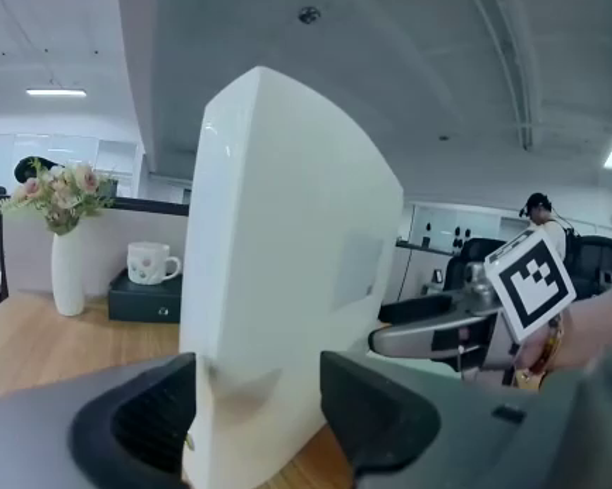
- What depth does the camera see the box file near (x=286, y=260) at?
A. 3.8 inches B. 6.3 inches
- A. 3.8 inches
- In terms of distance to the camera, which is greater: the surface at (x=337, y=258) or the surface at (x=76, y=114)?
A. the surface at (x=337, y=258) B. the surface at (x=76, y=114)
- B. the surface at (x=76, y=114)
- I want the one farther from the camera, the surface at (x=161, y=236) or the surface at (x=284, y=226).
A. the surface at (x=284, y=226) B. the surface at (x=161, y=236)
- B. the surface at (x=161, y=236)
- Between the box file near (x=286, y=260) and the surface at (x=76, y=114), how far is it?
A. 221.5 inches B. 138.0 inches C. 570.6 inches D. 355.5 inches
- A. 221.5 inches
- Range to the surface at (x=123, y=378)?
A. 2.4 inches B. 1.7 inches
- B. 1.7 inches
